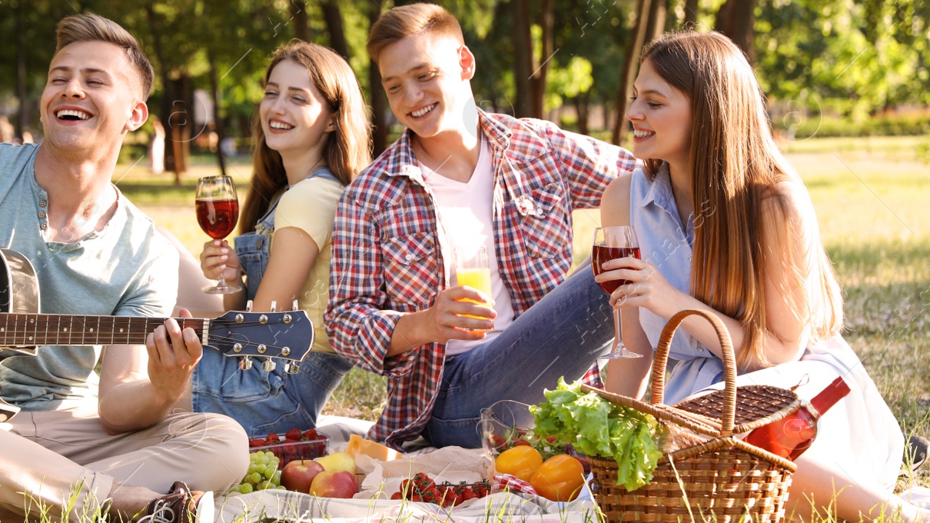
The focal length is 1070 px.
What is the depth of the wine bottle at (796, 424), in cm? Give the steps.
Endpoints: (749, 443), (846, 383)
Actual size ≈ 30.0 cm
Size in the image = √((846 - 749)² + (443 - 383)²) = 114 px
Distance from the camera = focal length × actual size / size in the image = 1070 × 30.0 / 114 = 281.6 cm
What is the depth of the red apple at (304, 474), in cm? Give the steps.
Endpoints: (282, 470), (323, 470)
Actual size ≈ 15.4 cm
Size in the image = 323 - 282 = 41 px
Distance from the camera = focal length × actual size / size in the image = 1070 × 15.4 / 41 = 401.9 cm
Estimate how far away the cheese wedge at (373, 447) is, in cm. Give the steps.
Endpoints: (349, 440), (399, 458)
Actual size ≈ 21.2 cm
Size in the image = √((399 - 349)² + (458 - 440)²) = 53 px
Distance from the camera = focal length × actual size / size in the image = 1070 × 21.2 / 53 = 428.0 cm
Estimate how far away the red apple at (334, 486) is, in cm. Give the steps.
Endpoints: (310, 484), (358, 487)
Actual size ≈ 16.9 cm
Size in the image = √((358 - 310)² + (487 - 484)²) = 48 px
Distance from the camera = focal length × actual size / size in the image = 1070 × 16.9 / 48 = 376.7 cm
